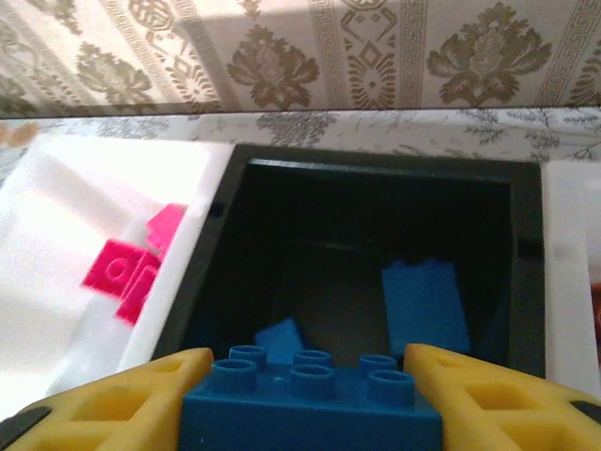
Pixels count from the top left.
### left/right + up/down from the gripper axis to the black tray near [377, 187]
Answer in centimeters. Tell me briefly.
It's 2.9cm right and 2.3cm up in the gripper's frame.

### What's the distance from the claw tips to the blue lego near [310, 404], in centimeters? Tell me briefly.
The gap is 3.2cm.

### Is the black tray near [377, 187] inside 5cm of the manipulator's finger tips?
no

